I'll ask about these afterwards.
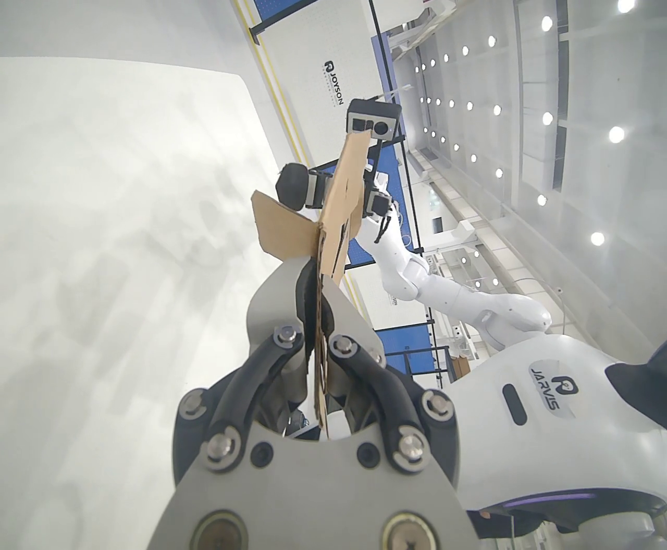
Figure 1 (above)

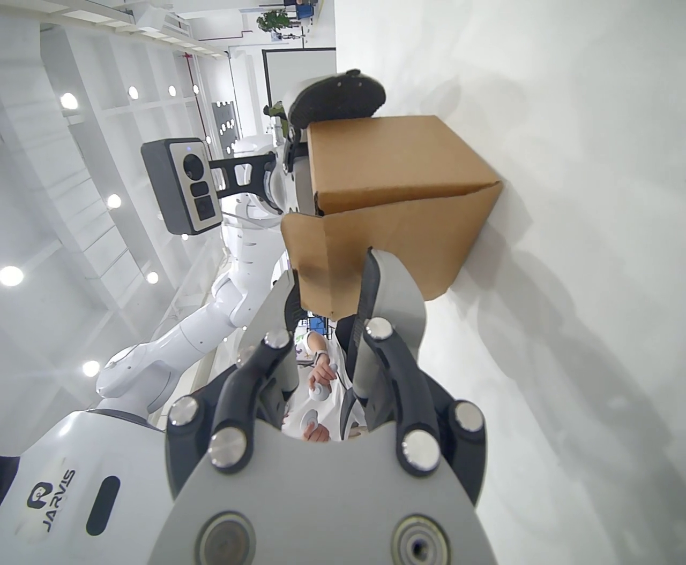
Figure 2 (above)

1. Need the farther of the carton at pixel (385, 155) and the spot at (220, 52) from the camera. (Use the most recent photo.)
the spot at (220, 52)
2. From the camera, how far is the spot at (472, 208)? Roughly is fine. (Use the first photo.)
approx. 5.8 metres
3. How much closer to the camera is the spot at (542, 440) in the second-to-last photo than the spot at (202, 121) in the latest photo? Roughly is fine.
5.4 metres
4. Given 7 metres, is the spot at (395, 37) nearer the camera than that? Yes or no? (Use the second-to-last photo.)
yes
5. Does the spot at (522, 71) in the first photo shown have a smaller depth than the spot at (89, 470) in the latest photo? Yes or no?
no
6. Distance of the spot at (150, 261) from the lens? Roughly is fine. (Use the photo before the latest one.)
approx. 0.3 metres
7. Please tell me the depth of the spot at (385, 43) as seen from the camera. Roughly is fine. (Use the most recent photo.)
approx. 0.2 metres
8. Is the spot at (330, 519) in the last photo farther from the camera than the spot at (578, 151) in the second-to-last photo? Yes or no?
no
